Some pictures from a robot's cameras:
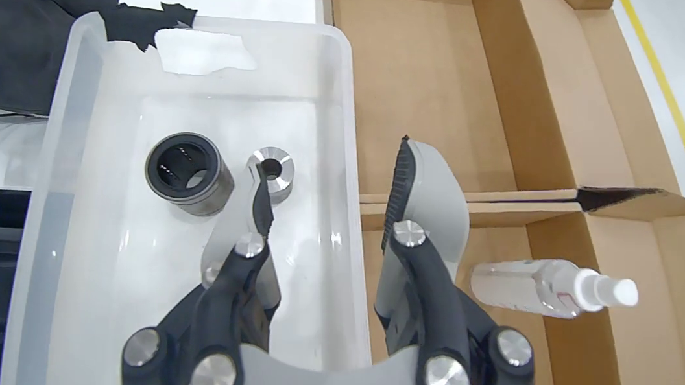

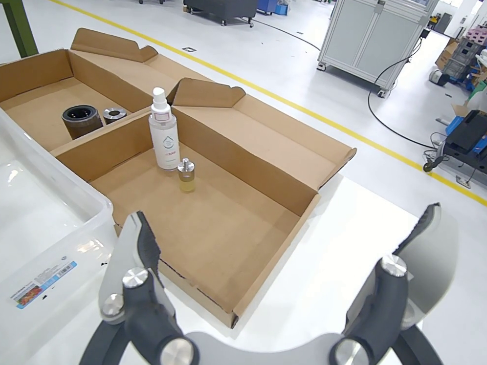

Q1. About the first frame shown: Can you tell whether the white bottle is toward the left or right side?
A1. Right.

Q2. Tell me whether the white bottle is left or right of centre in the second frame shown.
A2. Left.

